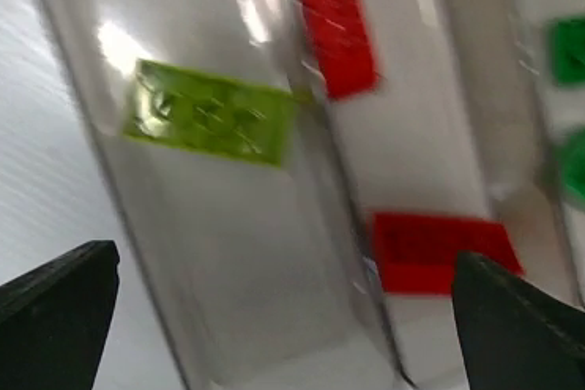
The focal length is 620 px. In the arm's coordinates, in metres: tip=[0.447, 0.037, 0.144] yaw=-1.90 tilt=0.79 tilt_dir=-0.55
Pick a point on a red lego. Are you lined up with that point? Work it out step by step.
Red lego: at (417, 248)
Going straight down, the gripper lands at: (231, 197)
Offset right in the picture: about 0.078 m
Offset up in the picture: about -0.022 m
Picture right, in the arm's axes = (cos(yaw), sin(yaw)) = (cos(-1.90), sin(-1.90)) = (-0.323, -0.946)
Picture up, in the arm's axes = (-sin(yaw), cos(yaw)) = (0.946, -0.323)
Move = offset right * picture right + offset up * picture up = 0.078 * (-0.323, -0.946) + (-0.022) * (0.946, -0.323) = (-0.046, -0.067) m
Target = tip + move = (0.447, 0.037) + (-0.046, -0.067) = (0.401, -0.030) m
Distance to move = sqrt((-0.046)^2 + (-0.067)^2) = 0.081 m
Lined up (within 0.02 m)? 0.081 >= 0.02, so no
